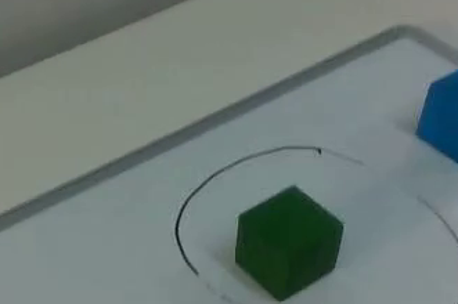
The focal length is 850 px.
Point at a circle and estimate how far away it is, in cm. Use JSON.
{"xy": [396, 285], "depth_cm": 58.2}
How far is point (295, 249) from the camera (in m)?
0.543
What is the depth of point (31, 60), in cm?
85.1
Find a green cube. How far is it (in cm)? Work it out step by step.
Location: (288, 236)
Endpoints: (254, 278), (319, 204)
Size in pixels = √((319 - 254)² + (278 - 204)²) = 98 px
Actual size ≈ 6.6 cm
Depth = focal length · actual size / size in pixels = 850 · 6.6 / 98 = 57.2 cm
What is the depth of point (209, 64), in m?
0.791
